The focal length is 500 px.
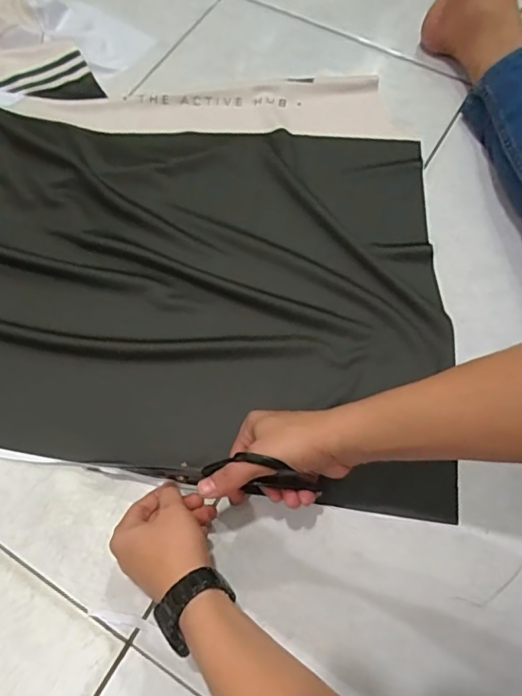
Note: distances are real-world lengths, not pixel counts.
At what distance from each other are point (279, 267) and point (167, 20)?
0.438 metres

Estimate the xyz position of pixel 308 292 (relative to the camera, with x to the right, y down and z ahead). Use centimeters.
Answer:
(5.2, -6.1, 56.1)

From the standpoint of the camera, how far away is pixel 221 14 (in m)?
0.737

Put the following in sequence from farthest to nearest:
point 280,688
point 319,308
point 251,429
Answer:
point 319,308 > point 251,429 > point 280,688

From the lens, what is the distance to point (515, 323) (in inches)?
22.43

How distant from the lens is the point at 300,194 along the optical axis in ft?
1.982

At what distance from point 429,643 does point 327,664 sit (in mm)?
91

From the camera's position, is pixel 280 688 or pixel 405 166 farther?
pixel 405 166

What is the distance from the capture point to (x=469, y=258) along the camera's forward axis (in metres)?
0.589

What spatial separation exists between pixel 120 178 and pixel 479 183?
43.4 cm

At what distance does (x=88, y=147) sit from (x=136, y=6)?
29.0 cm

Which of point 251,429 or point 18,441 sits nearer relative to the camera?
point 251,429

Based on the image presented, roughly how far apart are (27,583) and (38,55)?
0.684 m

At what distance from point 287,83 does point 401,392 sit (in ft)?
1.635

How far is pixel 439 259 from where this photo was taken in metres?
0.585

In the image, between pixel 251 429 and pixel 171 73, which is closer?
pixel 251 429

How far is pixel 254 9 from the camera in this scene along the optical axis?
760 mm

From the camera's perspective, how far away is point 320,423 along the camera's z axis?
15.43 inches

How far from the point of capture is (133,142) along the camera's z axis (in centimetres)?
62.6

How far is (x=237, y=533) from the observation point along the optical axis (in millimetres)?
459

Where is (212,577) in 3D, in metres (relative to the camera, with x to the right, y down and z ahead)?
(-0.037, 0.175, 0.367)

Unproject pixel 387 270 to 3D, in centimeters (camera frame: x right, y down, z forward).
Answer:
(14.1, -8.6, 57.5)

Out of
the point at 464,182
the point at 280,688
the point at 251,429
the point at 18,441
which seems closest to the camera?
the point at 280,688
